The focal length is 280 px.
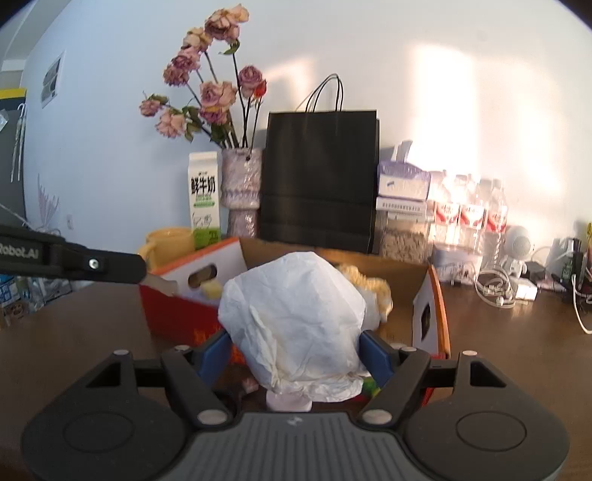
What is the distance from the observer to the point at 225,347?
11.4 centimetres

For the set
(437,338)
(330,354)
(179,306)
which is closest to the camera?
(330,354)

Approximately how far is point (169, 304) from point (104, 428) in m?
0.251

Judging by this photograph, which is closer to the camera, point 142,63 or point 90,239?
point 142,63

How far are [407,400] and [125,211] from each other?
4.005 feet

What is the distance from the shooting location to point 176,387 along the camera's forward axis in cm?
6.3

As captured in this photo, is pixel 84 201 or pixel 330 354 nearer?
pixel 330 354

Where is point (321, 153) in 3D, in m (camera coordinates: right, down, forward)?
(0.054, -0.189, 0.582)

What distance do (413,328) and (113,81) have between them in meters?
1.395

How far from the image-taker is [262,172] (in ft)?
2.124

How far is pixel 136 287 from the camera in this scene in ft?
1.435

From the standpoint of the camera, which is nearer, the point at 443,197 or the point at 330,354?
the point at 330,354

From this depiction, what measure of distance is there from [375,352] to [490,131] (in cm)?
67.4

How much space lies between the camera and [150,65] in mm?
817

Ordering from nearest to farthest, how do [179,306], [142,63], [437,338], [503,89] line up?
1. [437,338]
2. [179,306]
3. [503,89]
4. [142,63]

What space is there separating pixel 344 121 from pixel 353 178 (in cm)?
12.5

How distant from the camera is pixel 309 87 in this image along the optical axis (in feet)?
2.142

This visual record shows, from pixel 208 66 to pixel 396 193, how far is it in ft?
2.242

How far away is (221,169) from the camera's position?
66.7 centimetres

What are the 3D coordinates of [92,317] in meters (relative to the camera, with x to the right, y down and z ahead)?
(-0.305, 0.106, 0.326)

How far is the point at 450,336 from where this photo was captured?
1.052ft

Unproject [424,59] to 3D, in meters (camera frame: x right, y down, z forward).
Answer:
(0.311, -0.455, 0.529)

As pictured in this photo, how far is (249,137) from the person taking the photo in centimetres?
70.9
